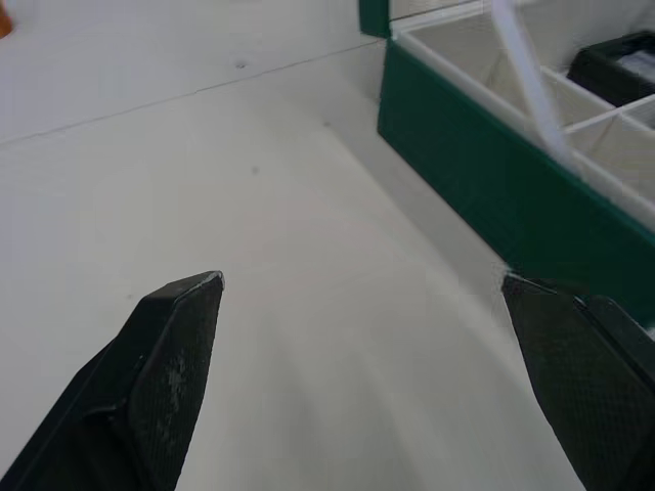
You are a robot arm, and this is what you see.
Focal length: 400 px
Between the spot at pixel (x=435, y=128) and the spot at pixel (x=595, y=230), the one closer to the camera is the spot at pixel (x=595, y=230).
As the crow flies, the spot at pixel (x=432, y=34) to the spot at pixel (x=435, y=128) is 6.0 centimeters.
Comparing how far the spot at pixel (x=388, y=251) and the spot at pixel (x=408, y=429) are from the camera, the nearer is the spot at pixel (x=408, y=429).
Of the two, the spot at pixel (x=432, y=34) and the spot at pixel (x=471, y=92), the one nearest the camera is the spot at pixel (x=471, y=92).
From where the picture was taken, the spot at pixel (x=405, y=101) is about 20.4 centimeters away.
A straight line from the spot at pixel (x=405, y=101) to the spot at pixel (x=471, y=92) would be 4.1 centimeters long.
